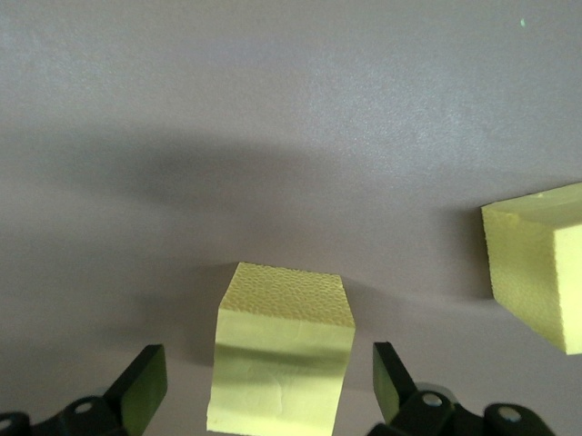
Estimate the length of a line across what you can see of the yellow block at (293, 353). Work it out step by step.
Actual span ≈ 5.7 cm
Opposite edges: (215, 345), (347, 360)
Span in pixels = √((347 - 215)² + (360 - 345)²) = 133 px
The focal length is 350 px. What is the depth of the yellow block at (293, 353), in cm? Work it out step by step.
Depth = focal length · actual span / span in pixels = 350 · 5.7 / 133 = 15.0 cm
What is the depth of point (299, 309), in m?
0.16
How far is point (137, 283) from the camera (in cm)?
21.1
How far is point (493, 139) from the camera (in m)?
0.19
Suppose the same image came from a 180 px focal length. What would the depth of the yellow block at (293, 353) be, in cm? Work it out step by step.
Depth = focal length · actual span / span in pixels = 180 · 5.7 / 133 = 7.7 cm
